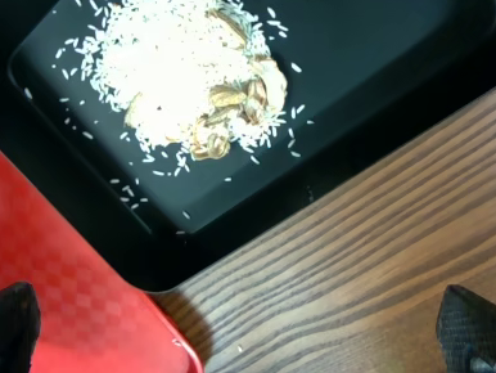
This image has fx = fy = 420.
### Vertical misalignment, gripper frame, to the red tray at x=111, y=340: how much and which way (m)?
Down 0.208 metres.

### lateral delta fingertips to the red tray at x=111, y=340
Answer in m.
Left 0.103 metres.

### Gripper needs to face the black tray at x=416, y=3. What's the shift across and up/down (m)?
Right 0.092 metres, up 0.051 metres.

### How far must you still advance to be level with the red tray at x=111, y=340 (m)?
~0.169 metres.

